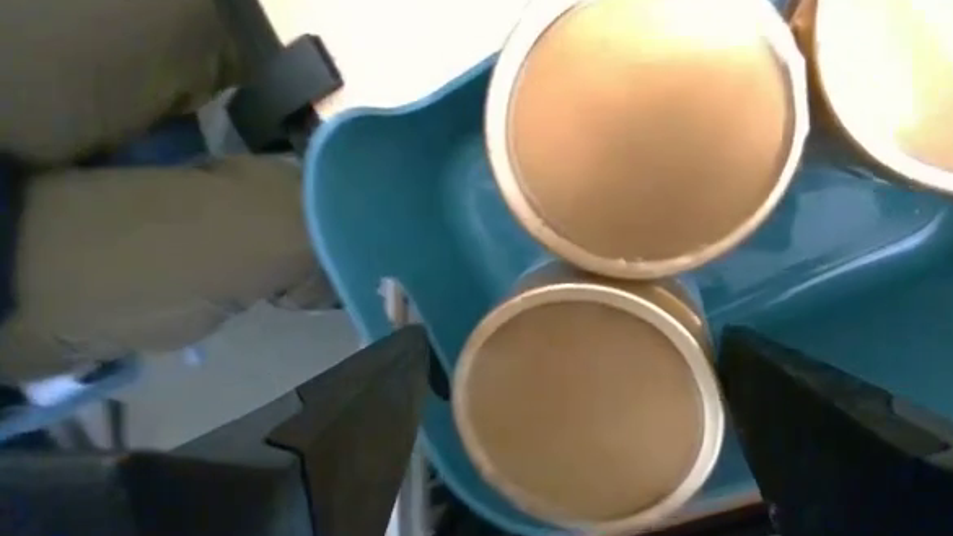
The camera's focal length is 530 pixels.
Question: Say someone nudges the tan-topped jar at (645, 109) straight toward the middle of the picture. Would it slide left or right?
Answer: Left

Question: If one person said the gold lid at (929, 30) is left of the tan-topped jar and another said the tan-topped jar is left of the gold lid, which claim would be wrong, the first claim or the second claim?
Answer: The first claim

